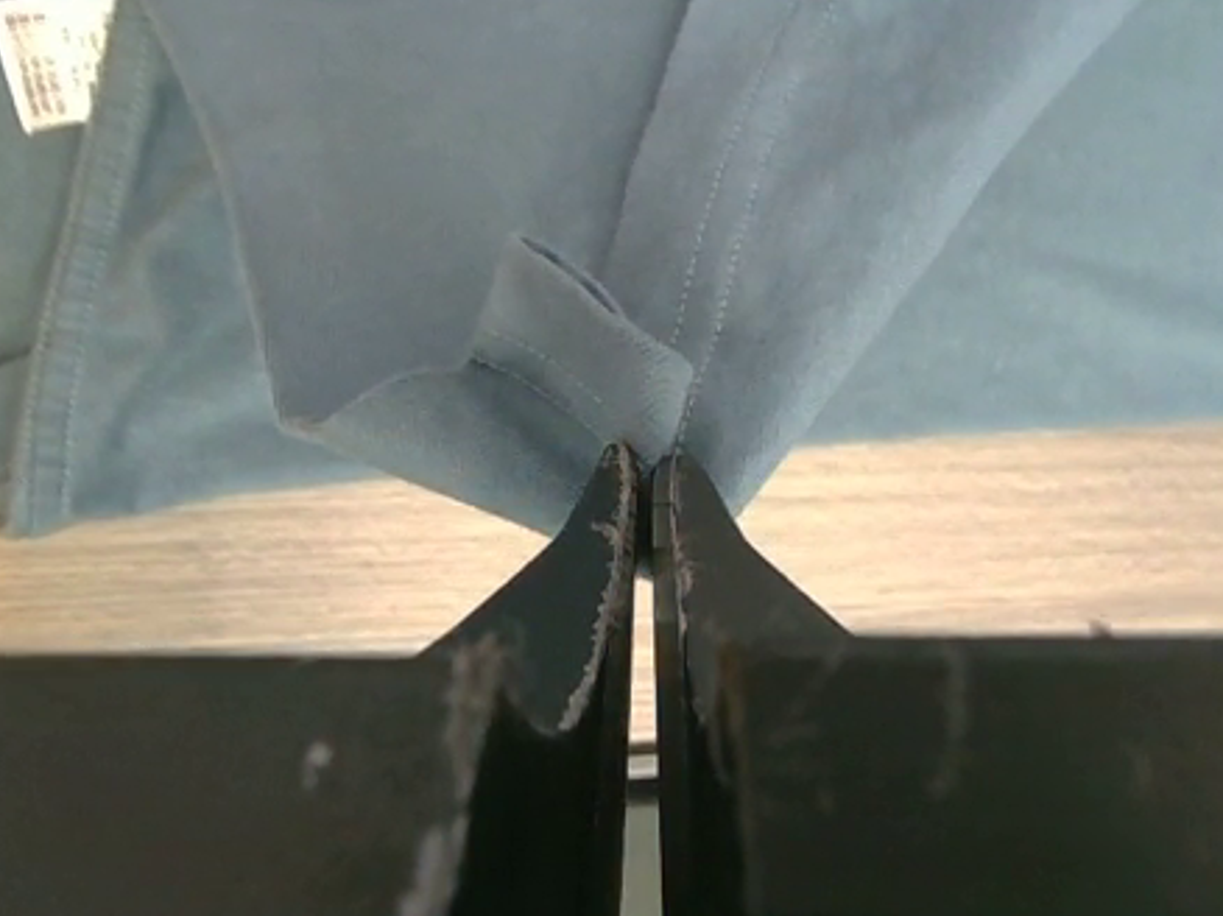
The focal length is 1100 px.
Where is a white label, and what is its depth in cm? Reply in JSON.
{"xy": [46, 32], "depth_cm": 22.2}
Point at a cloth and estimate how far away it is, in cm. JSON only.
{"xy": [727, 60], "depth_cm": 24.4}
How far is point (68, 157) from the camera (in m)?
0.231
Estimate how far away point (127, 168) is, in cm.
23.4
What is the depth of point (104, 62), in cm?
22.6
